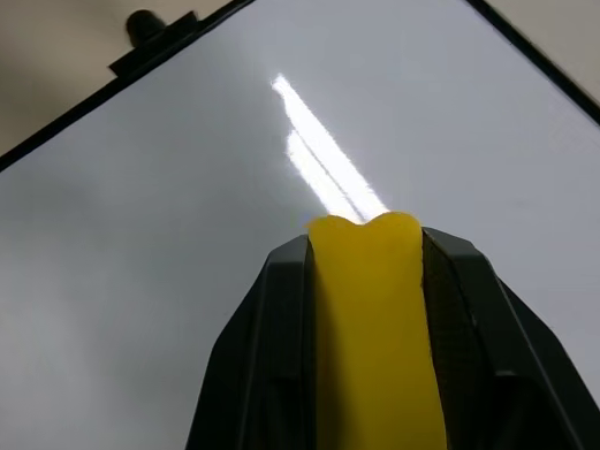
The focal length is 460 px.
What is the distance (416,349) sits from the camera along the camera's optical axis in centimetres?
8.7

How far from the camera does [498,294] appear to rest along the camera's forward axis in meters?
0.070

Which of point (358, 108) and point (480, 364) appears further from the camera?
point (358, 108)

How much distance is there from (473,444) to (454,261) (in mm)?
28

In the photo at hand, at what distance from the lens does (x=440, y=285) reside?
8.0cm

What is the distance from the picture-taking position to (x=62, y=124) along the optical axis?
15.3 cm

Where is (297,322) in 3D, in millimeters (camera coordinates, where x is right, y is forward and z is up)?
(0, 69, -15)

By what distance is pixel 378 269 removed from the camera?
94mm

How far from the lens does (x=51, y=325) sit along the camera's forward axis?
13.6 cm

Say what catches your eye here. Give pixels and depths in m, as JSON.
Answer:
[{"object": "eraser", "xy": [371, 348], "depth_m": 0.087}]

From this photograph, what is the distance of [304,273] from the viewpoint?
0.259 feet

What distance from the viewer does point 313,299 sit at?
0.084 meters

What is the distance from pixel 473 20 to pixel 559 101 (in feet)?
0.126

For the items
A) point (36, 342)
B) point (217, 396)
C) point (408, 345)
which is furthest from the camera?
point (36, 342)

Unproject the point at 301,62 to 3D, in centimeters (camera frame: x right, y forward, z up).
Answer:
(0.0, 14.6, 5.3)

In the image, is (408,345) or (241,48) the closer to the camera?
(408,345)

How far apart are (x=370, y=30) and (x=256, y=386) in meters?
0.123

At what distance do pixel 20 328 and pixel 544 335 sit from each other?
0.455 ft
